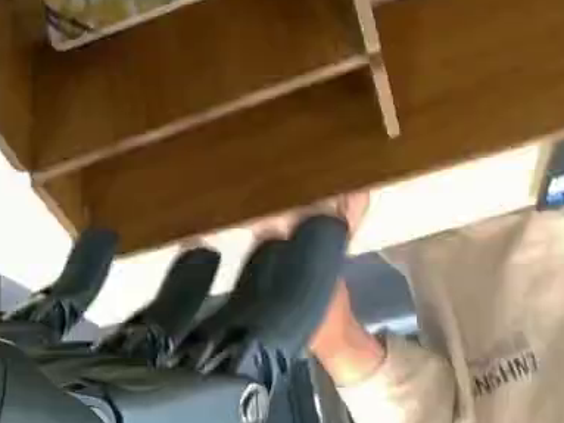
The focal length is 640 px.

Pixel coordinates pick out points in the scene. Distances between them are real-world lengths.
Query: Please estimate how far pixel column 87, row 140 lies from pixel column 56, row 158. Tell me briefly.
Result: That's roughly 1.1 cm.
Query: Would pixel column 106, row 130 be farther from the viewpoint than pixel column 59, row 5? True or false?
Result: true
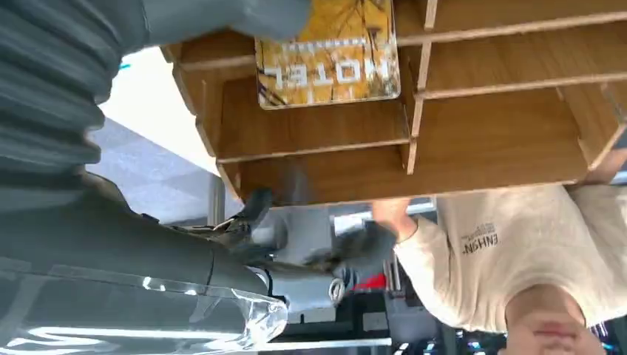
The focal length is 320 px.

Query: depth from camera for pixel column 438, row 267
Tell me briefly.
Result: It's 72.7 cm away.
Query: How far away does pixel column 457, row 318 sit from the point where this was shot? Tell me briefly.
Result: Approximately 71.8 cm.
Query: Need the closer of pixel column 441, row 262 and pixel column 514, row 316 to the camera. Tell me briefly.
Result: Pixel column 514, row 316 is nearer the lens.
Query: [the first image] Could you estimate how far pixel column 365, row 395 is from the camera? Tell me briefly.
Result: I'd say 77.0 cm.
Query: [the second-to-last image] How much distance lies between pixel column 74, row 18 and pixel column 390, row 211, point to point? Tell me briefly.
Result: Around 45.7 cm, point to point.
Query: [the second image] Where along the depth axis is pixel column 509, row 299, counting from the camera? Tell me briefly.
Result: Close to 67.9 cm.
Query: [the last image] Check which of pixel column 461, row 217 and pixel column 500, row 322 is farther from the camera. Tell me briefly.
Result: Pixel column 461, row 217.
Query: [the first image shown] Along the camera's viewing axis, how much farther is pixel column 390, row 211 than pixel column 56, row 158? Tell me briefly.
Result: I'd say 38.7 cm.
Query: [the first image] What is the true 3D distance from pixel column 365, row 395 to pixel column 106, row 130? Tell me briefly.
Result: About 64.6 cm apart.
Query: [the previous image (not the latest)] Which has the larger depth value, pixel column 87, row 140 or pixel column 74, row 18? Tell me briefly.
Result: Pixel column 87, row 140 sits farther back.
